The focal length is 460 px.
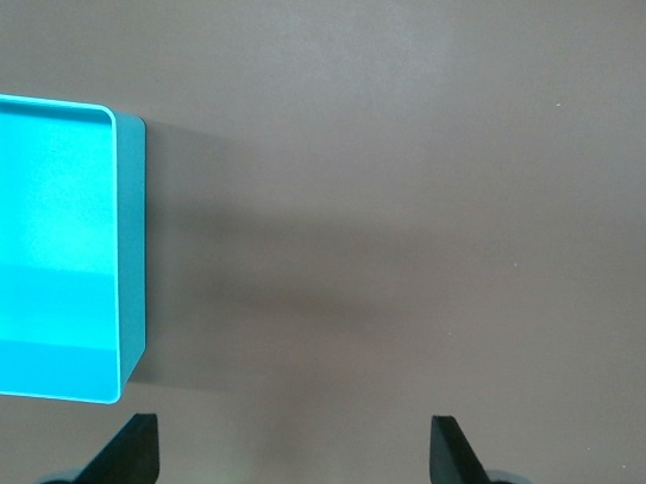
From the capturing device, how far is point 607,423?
634 millimetres

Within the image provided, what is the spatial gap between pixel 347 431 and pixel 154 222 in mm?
382

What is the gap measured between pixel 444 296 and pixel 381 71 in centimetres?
28.3

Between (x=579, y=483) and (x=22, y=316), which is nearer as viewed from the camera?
(x=22, y=316)

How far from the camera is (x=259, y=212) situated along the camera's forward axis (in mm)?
559

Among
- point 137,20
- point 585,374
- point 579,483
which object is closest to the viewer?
point 137,20

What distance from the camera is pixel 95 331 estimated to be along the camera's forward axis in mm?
594

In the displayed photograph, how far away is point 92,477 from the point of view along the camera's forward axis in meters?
0.11

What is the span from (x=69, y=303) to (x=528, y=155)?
0.59m

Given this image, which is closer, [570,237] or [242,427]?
[570,237]

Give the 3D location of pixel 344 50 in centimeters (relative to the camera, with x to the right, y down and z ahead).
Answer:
(2.4, -21.2, 51.4)

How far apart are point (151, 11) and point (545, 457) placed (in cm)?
76.8

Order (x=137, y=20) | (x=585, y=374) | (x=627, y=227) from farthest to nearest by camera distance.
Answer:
(x=585, y=374)
(x=627, y=227)
(x=137, y=20)

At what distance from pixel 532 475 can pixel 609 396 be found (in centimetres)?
15.9

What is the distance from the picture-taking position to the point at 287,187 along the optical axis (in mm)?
551

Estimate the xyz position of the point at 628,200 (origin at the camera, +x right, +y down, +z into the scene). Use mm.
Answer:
(372, -51, 554)

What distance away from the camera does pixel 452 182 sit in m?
0.55

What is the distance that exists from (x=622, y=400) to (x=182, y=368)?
0.60m

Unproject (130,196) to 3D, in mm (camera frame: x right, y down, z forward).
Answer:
(-206, -48, 494)

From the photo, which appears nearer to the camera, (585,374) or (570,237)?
(570,237)

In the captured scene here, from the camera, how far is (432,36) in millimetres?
509

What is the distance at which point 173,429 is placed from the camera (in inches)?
25.07

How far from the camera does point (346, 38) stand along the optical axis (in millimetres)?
510
